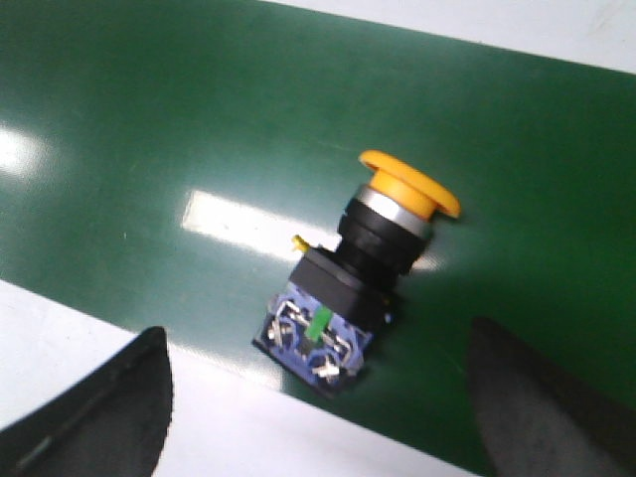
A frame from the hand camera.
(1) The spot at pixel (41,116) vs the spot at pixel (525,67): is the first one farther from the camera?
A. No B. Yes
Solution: B
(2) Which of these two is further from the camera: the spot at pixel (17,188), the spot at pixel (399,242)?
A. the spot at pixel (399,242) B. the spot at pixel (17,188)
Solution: B
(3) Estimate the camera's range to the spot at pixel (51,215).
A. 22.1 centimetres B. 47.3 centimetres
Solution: A
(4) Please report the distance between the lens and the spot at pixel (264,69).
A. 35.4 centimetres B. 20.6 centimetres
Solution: B
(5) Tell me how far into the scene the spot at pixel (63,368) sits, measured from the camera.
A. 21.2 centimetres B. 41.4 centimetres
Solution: A
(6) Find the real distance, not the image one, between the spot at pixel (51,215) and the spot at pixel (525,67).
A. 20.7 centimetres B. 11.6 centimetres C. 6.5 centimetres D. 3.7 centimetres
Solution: A
